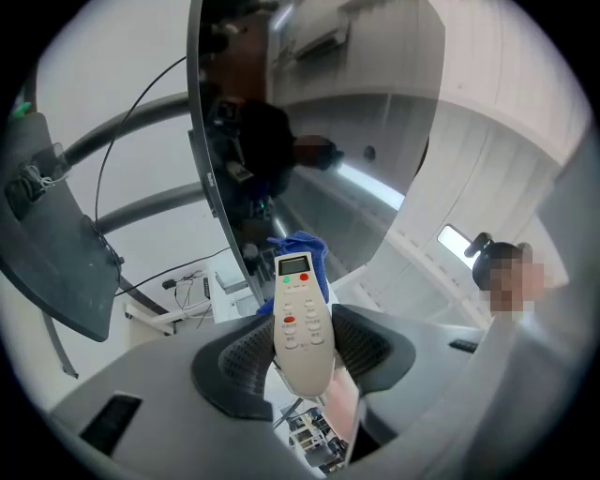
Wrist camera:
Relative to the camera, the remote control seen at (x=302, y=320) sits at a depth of 10.1 centimeters.
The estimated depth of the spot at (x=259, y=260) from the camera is 31.6 centimeters.
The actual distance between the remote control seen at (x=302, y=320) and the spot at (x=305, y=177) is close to 22.7 centimeters.
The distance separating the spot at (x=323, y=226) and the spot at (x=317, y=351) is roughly 30.2 centimeters.
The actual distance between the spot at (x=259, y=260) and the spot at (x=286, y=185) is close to 17.8 centimeters.
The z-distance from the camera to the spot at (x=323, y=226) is 36.2 centimeters.
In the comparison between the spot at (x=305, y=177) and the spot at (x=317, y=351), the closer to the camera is the spot at (x=317, y=351).
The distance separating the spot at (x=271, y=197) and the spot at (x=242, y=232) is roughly 8.4 centimeters.
